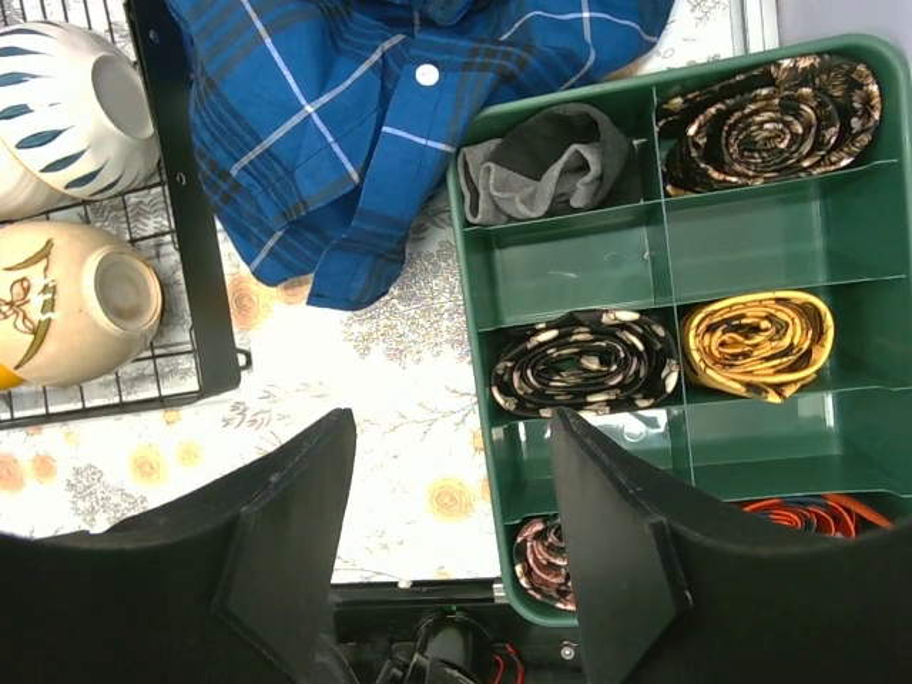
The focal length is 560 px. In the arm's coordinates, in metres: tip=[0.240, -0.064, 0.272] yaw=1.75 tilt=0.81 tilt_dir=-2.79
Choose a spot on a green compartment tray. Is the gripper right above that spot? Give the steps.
Green compartment tray: at (828, 235)
Going straight down, the gripper lands at: (511, 354)
Offset right in the picture: about 0.195 m
Offset up in the picture: about 0.074 m
Picture right, in the arm's axes = (cos(yaw), sin(yaw)) = (cos(1.75), sin(1.75)) = (-0.178, 0.984)
Picture up, in the arm's axes = (-sin(yaw), cos(yaw)) = (-0.984, -0.178)
Move = offset right * picture right + offset up * picture up = 0.195 * (-0.178, 0.984) + 0.074 * (-0.984, -0.178) = (-0.108, 0.179) m
New position = tip + move = (0.240, -0.064) + (-0.108, 0.179) = (0.132, 0.115) m
Distance to move = sqrt((-0.108)^2 + 0.179^2) = 0.209 m
Lined up (within 0.02 m)? 0.209 >= 0.02, so no
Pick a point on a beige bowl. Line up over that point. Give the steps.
Beige bowl: at (80, 299)
Going straight down, the gripper lands at: (511, 354)
Offset right in the picture: about -0.265 m
Offset up in the picture: about 0.033 m
Picture right, in the arm's axes = (cos(yaw), sin(yaw)) = (cos(1.75), sin(1.75)) = (-0.178, 0.984)
Picture up, in the arm's axes = (-sin(yaw), cos(yaw)) = (-0.984, -0.178)
Move = offset right * picture right + offset up * picture up = -0.265 * (-0.178, 0.984) + 0.033 * (-0.984, -0.178) = (0.015, -0.267) m
New position = tip + move = (0.240, -0.064) + (0.015, -0.267) = (0.255, -0.331) m
Distance to move = sqrt(0.015^2 + (-0.267)^2) = 0.267 m
Lined up already (within 0.02 m)? 0.267 >= 0.02, so no
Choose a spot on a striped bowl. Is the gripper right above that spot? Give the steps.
Striped bowl: at (74, 110)
Going straight down, the gripper lands at: (511, 354)
Offset right in the picture: about -0.263 m
Offset up in the picture: about 0.148 m
Picture right, in the arm's axes = (cos(yaw), sin(yaw)) = (cos(1.75), sin(1.75)) = (-0.178, 0.984)
Picture up, in the arm's axes = (-sin(yaw), cos(yaw)) = (-0.984, -0.178)
Move = offset right * picture right + offset up * picture up = -0.263 * (-0.178, 0.984) + 0.148 * (-0.984, -0.178) = (-0.099, -0.285) m
New position = tip + move = (0.240, -0.064) + (-0.099, -0.285) = (0.141, -0.349) m
Distance to move = sqrt((-0.099)^2 + (-0.285)^2) = 0.302 m
Lined up (within 0.02 m)? 0.302 >= 0.02, so no
